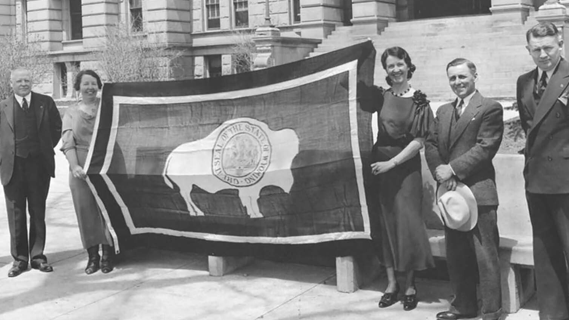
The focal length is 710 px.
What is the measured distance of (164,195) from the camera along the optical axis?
7517 millimetres

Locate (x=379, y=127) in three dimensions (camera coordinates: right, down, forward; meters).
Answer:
(0.81, -0.28, 6.10)

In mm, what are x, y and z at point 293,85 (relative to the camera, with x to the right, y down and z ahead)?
(87, -707, 6756)

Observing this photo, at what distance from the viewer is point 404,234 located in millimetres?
5968

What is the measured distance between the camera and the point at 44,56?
119ft

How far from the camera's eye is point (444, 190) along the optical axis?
18.4 feet

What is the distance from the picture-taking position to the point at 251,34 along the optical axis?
3048 centimetres

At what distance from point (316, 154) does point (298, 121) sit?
39 cm

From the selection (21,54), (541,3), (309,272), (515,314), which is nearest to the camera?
(515,314)

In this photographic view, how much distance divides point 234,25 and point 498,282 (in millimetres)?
28966

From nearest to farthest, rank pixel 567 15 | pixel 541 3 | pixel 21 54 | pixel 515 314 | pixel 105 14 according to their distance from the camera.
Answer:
pixel 515 314
pixel 567 15
pixel 541 3
pixel 21 54
pixel 105 14

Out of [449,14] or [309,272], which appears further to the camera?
[449,14]

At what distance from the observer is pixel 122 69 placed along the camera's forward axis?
29725 millimetres

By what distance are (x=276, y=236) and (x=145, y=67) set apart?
24.7m

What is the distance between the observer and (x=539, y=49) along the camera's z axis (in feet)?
16.7

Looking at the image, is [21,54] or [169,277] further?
[21,54]

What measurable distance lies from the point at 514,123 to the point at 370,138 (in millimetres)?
6185

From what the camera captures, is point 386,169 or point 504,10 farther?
point 504,10

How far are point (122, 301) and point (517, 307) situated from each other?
11.5 feet

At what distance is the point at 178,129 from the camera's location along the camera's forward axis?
24.6 ft

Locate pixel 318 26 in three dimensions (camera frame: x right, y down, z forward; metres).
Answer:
(1.35, -5.35, 28.31)

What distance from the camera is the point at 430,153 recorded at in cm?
572

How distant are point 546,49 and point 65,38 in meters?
37.7
